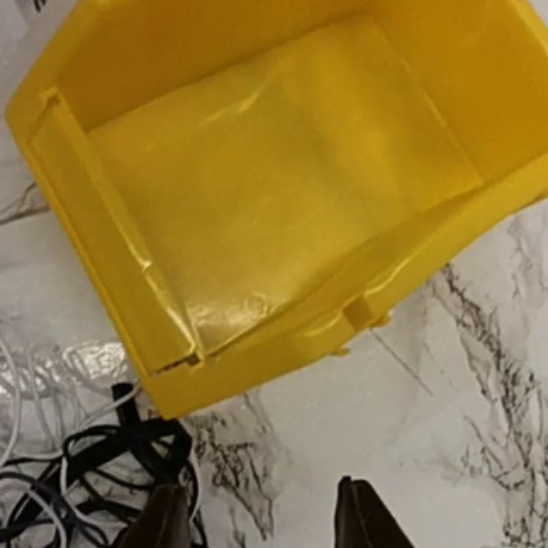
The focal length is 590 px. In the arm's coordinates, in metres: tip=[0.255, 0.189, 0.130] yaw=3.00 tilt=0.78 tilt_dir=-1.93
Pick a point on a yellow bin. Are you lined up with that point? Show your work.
Yellow bin: pixel (275, 117)
Going straight down, the gripper lands at: (196, 451)
Error right in the picture ≈ 0.030 m
Error up in the picture ≈ 0.132 m
Picture right, in the arm's axes = (cos(yaw), sin(yaw)) = (cos(3.00), sin(3.00)) = (-0.990, 0.141)
Picture up, in the arm's axes = (-sin(yaw), cos(yaw)) = (-0.141, -0.990)
Move = error right × picture right + error up × picture up = 0.030 × (-0.990, 0.141) + 0.132 × (-0.141, -0.990) = (-0.048, -0.126) m
Target = tip + move = (0.255, 0.189) + (-0.048, -0.126) = (0.207, 0.063) m
Distance to move = √((-0.048)² + (-0.126)²) = 0.135 m
Lined up (within 0.02 m)? 0.135 ≥ 0.02, so no
